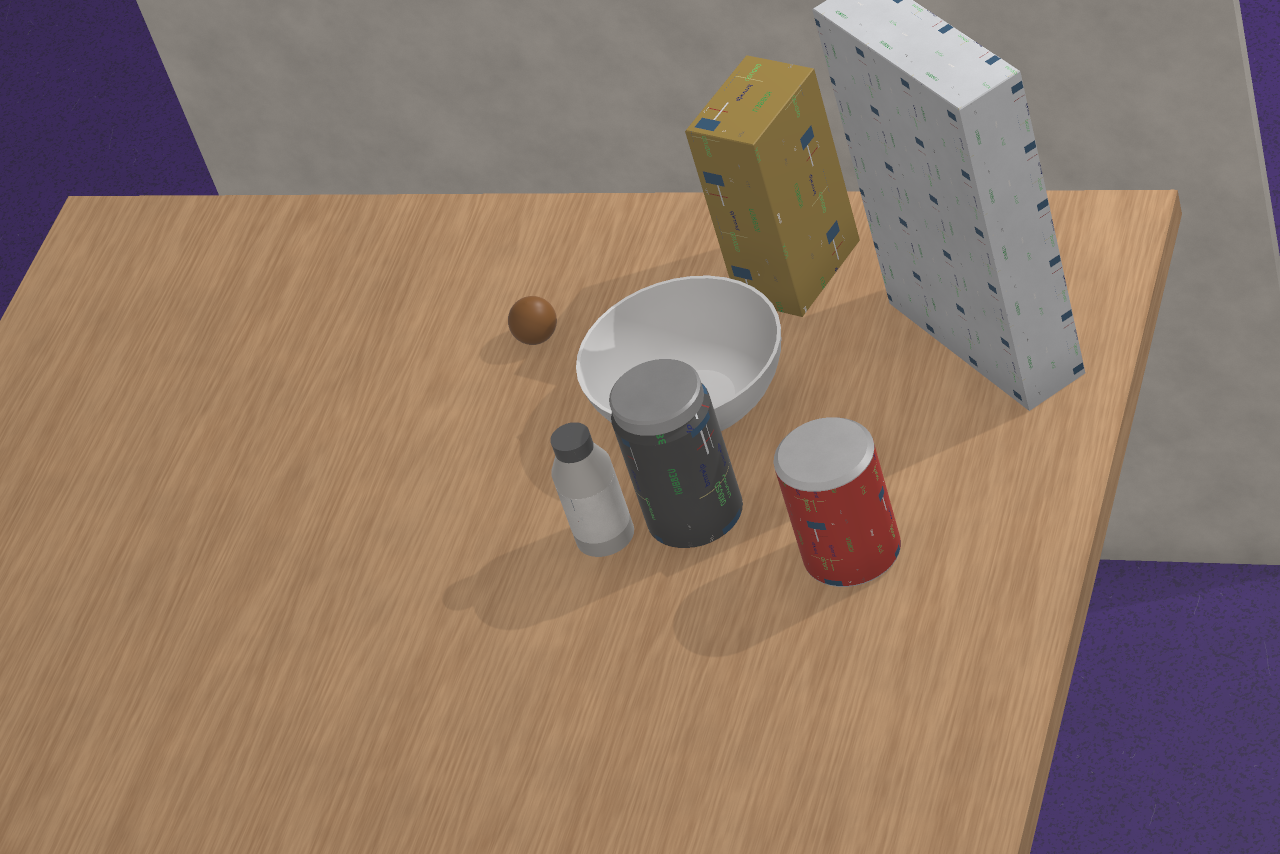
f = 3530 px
depth of the spot at (818,54)
A: 1.4 m
B: 3.1 m
B
What is the distance between the camera and the bottle at (589,492)?
A: 2.6 m
B: 1.1 m
C: 1.7 m
D: 4.0 m
A
what depth is the can at (837,501) at
A: 2.5 m
B: 1.1 m
C: 0.8 m
D: 1.7 m
A
Does the spot at (1250,477) or the bowl at (689,332) sit farther from the camera?
A: the bowl at (689,332)
B: the spot at (1250,477)
B
Please report the distance between the lens and the box at (953,191).
A: 1.3 m
B: 2.6 m
B
the depth at the spot at (820,475)?
A: 4.2 m
B: 6.9 m
C: 2.5 m
C
Please report the distance between the lens and the spot at (853,478).
A: 8.1 m
B: 5.5 m
C: 3.7 m
D: 2.5 m
D
Looking at this photo, what's the depth of the spot at (654,455)?
A: 2.6 m
B: 1.5 m
A
